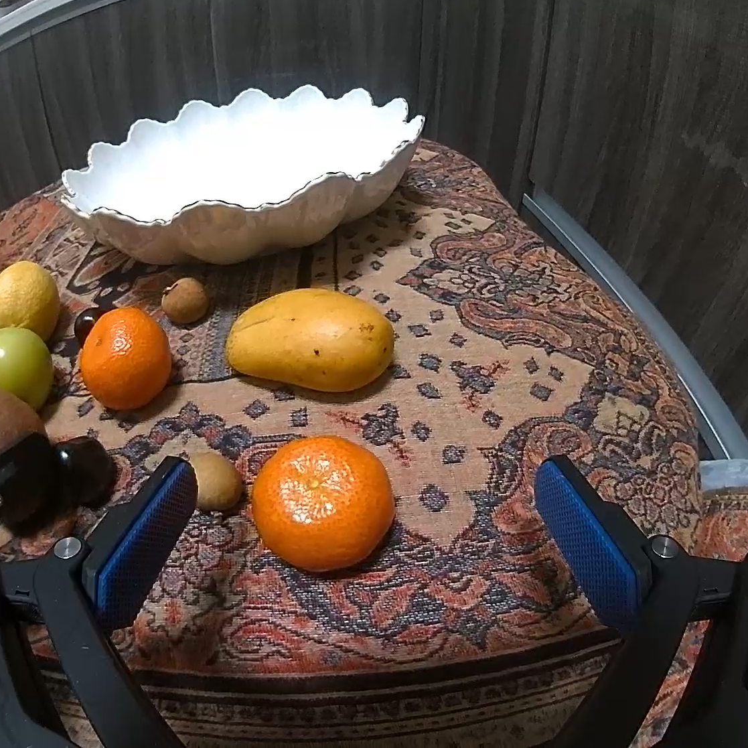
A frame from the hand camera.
(1) Which do you think is wider in real life, the tiny tan round fruit near [185, 302] or the mango near [309, 338]? Answer in JSON.
Solution: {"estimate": "mango"}
(2) Judging by the photo, is the patterned orange-brown woven cloth near [465, 637] more to the left or more to the right than the mango near [309, 338]? Answer in JSON.
Solution: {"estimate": "right"}
(3) What vertical direction in the picture is the tiny tan round fruit near [185, 302] from the patterned orange-brown woven cloth near [465, 637], up or down? Answer in JSON.
Solution: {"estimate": "up"}
